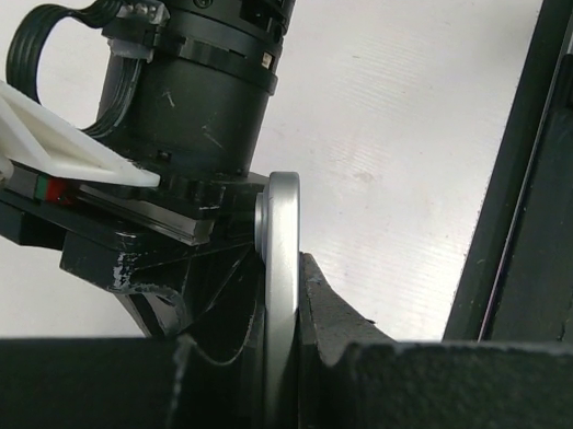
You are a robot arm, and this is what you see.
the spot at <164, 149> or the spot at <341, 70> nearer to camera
spot at <164, 149>
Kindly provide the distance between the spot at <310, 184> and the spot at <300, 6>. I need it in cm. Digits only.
20.0
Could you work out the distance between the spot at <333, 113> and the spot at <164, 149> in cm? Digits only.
32.7
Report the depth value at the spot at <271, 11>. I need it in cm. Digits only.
13.9
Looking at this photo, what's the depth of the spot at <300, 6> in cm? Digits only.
46.0
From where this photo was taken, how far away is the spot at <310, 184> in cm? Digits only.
41.8
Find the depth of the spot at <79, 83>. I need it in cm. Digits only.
44.2
